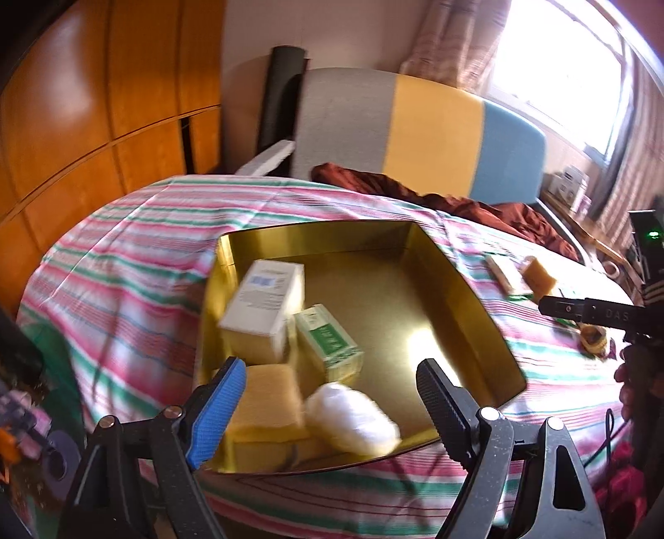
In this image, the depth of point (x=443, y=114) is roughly 30 in.
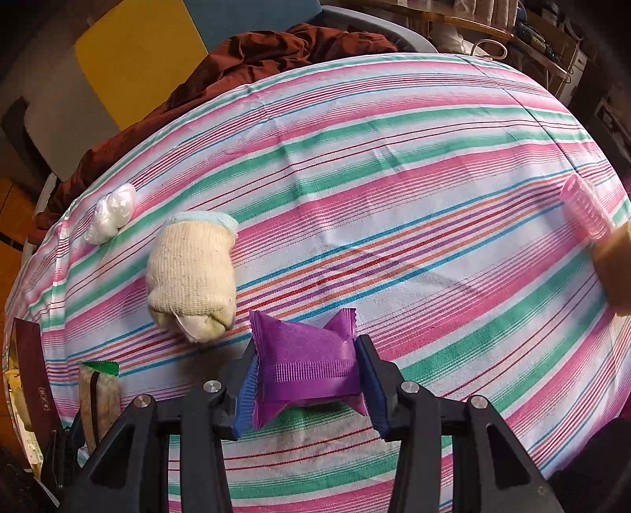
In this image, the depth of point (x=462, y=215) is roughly 5 in.
